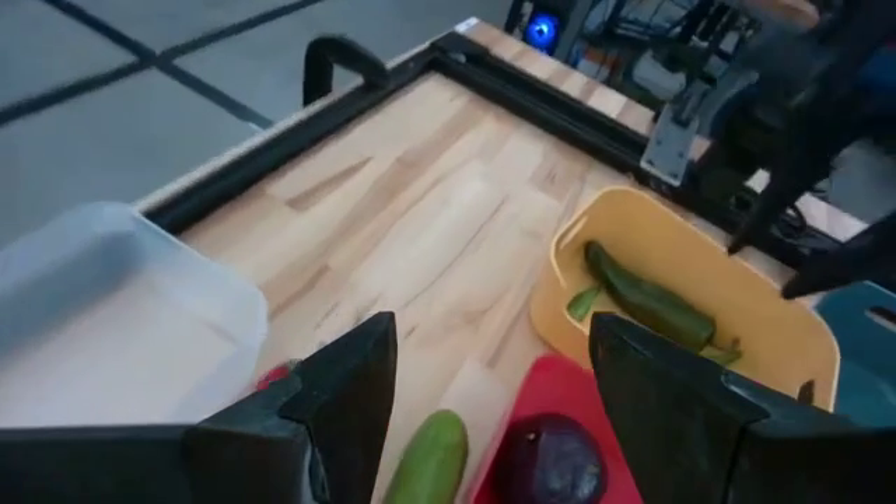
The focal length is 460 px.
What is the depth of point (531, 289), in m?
0.39
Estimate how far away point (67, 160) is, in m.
1.37
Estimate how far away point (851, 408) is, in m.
0.40
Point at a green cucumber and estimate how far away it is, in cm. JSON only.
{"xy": [427, 476], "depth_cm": 24.0}
